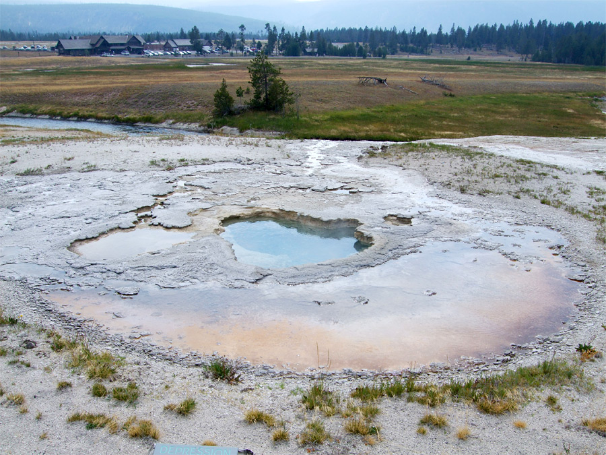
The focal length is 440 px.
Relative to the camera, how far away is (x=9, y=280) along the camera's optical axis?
11.8 meters

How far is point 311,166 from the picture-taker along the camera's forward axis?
2438cm

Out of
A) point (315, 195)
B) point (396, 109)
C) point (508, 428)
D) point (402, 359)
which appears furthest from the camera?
point (396, 109)

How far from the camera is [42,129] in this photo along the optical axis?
3794 cm

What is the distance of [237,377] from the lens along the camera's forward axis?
8250 millimetres

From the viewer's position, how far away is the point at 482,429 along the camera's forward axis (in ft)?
22.5

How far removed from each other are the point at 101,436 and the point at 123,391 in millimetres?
1065

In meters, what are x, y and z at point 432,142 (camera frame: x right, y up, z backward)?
(9.52, 6.23, -32.16)

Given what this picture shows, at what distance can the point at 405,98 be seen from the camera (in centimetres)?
5394

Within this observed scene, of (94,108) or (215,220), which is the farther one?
(94,108)

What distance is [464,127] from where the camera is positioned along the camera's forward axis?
135 feet

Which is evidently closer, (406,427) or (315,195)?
(406,427)

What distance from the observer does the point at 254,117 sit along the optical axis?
4044 cm

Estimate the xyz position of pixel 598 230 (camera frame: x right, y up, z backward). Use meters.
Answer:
(10.43, -0.12, -15.46)

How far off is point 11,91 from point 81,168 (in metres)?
44.1

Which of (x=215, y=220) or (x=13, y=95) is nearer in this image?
(x=215, y=220)

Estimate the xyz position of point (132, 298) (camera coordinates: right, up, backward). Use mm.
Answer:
(-4352, -1827, -11203)

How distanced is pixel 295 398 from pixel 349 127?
33348mm

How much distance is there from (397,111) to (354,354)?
133ft

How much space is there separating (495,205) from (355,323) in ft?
35.9

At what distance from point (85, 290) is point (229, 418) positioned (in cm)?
644

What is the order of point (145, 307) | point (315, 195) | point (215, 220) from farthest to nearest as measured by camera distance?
point (315, 195), point (215, 220), point (145, 307)

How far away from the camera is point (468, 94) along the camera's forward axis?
6044 centimetres
